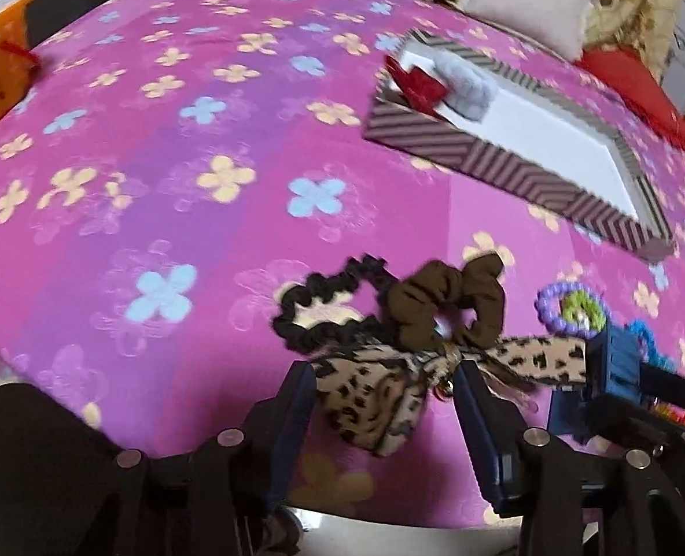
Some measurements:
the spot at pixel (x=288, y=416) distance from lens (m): 0.087
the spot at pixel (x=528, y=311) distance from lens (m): 0.208
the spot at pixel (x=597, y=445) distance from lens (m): 0.163
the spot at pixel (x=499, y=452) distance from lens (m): 0.068
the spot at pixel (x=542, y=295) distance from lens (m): 0.211
